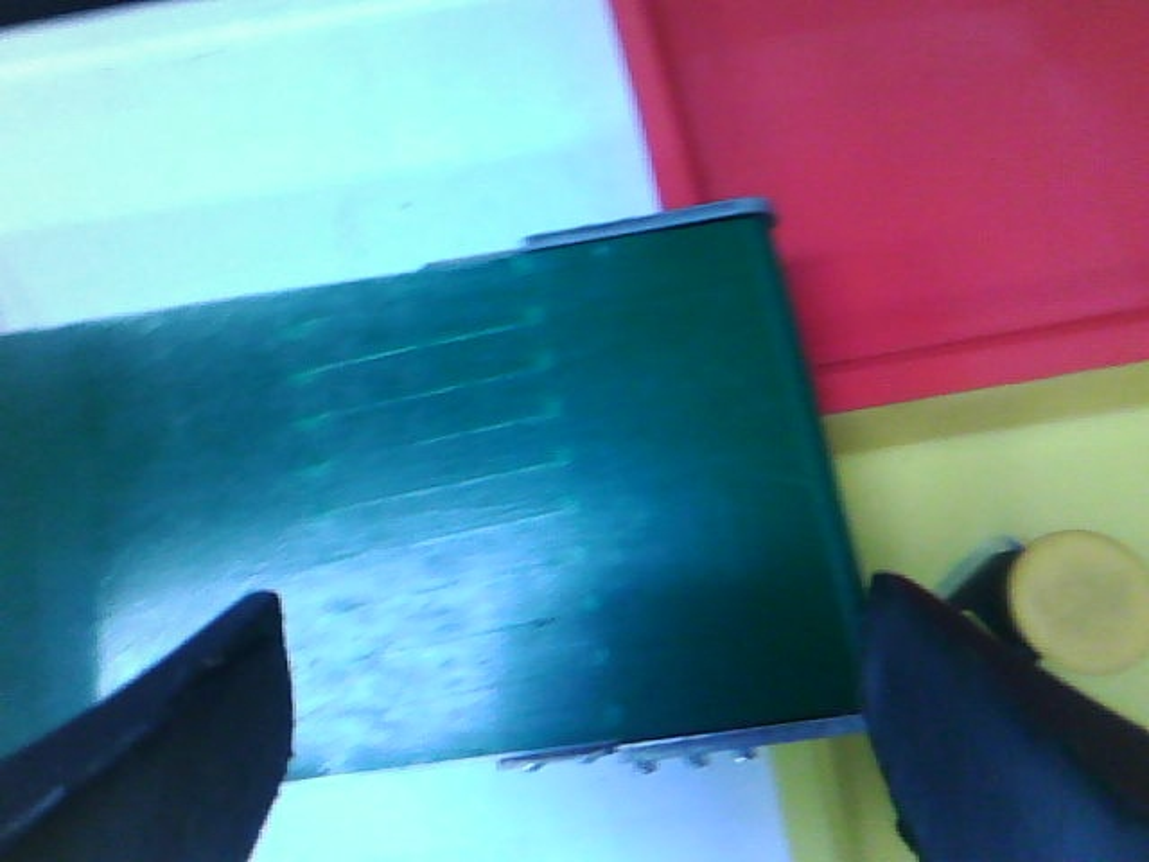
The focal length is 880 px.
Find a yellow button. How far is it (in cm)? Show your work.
Pixel: (1079, 584)
Endpoints: (1078, 532), (1078, 670)
Size in pixels = 670 - 532 = 138 px
Real size ≈ 3.6 cm
Distance from the camera = focal length × real size / size in pixels = 880 × 3.6 / 138 = 23.0 cm
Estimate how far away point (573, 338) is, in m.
0.267
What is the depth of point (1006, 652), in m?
0.090
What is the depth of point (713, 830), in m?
0.303
